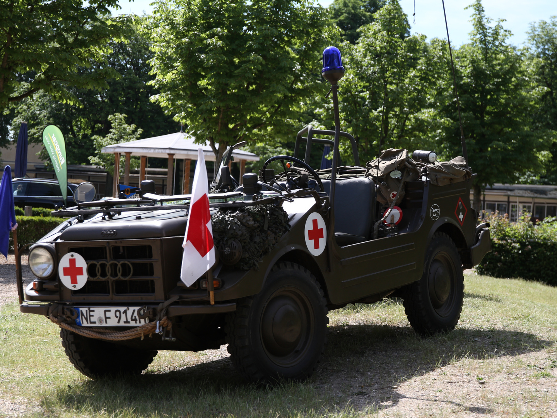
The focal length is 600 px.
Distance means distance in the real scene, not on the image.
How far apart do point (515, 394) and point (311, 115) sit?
96.1 feet

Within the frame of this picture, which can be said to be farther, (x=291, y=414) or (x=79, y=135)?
(x=79, y=135)

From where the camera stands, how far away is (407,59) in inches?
590

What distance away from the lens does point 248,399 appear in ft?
13.3

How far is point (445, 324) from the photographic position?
6364 mm

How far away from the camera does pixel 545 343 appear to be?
5.93 meters

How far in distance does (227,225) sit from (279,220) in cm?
48

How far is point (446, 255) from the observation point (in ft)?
21.4

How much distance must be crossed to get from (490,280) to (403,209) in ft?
28.9

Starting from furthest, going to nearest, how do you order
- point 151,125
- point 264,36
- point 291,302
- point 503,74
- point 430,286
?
1. point 151,125
2. point 503,74
3. point 264,36
4. point 430,286
5. point 291,302

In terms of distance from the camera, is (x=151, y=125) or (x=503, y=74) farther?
(x=151, y=125)

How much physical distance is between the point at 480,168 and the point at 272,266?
2073cm

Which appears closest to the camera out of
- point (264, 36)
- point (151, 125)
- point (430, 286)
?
point (430, 286)

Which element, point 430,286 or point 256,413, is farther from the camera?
point 430,286

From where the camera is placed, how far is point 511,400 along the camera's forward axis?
4033mm

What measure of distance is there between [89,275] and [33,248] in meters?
0.51

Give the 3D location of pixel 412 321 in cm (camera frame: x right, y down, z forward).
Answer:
(138, 116, 617)

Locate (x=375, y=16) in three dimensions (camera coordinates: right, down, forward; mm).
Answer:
(2584, -5145, 16020)

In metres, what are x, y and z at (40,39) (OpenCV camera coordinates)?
(-5.15, -3.66, 12.79)

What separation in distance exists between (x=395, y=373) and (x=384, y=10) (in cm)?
1219

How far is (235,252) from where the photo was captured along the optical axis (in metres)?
3.87

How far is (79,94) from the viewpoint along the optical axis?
39039 millimetres

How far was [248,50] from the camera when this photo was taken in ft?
44.8
